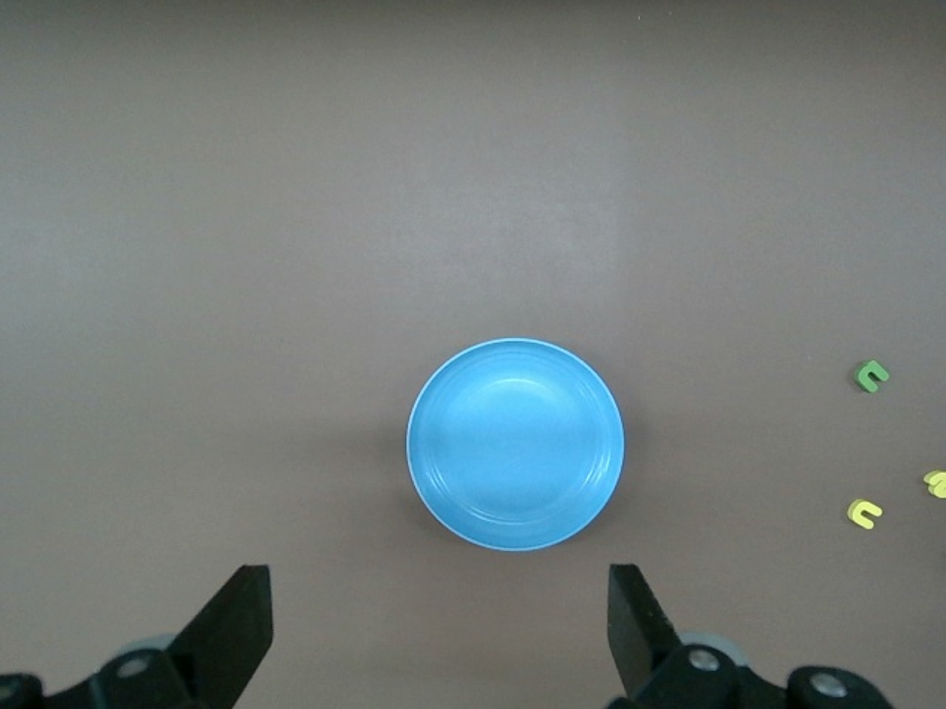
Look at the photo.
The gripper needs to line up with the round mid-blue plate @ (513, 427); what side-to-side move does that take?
right 43 millimeters

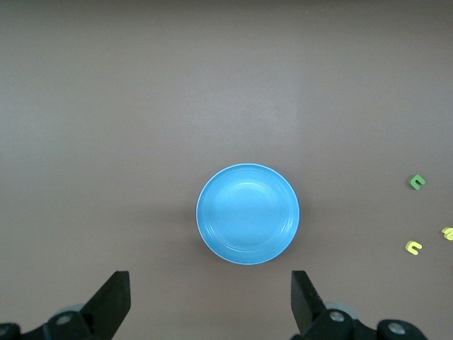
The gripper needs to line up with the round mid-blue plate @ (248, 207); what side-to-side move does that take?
right 48 millimeters

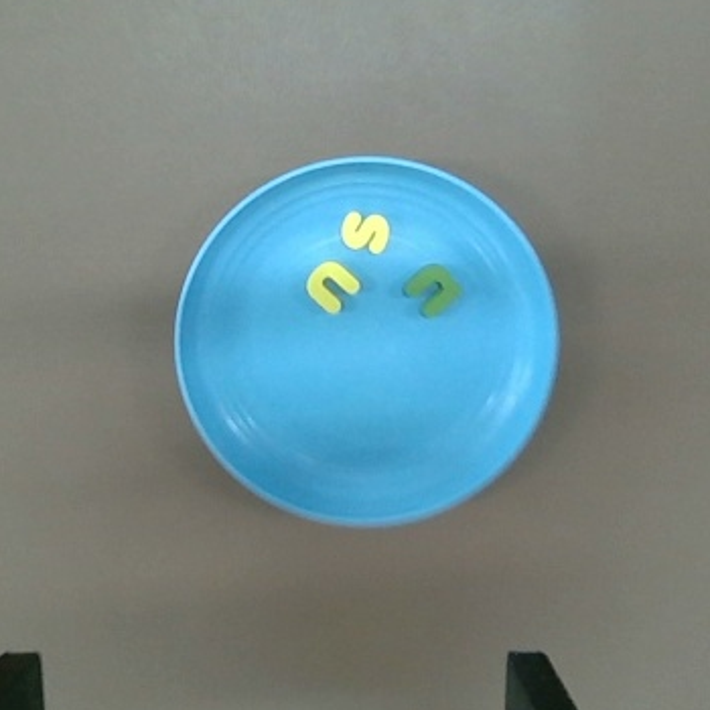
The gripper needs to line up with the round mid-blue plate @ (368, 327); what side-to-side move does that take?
right 32 millimeters

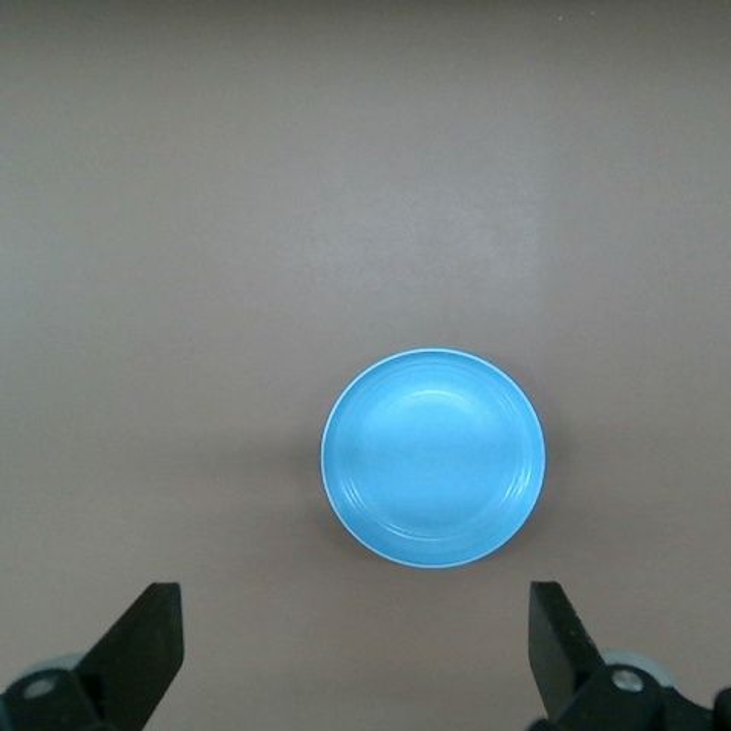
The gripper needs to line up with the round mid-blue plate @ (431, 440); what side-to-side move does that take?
right 43 millimeters

